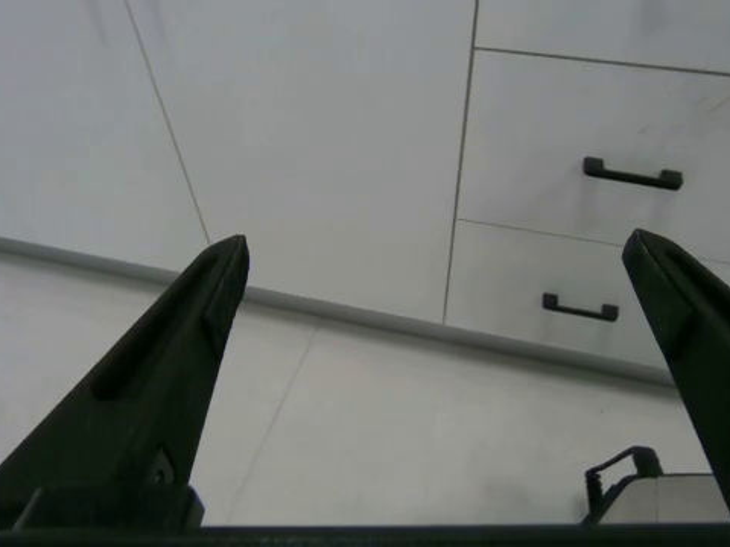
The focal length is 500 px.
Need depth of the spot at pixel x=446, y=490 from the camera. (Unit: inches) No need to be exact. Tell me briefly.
28 inches from the camera.
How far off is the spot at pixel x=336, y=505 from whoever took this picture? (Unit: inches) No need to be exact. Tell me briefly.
Approximately 27 inches.
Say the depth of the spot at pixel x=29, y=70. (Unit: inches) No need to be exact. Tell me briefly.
27 inches.
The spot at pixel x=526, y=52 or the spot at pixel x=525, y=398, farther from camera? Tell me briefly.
Probably the spot at pixel x=525, y=398.
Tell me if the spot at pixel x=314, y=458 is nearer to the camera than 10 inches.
No.
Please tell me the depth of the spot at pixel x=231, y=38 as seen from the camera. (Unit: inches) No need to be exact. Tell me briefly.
22 inches from the camera.
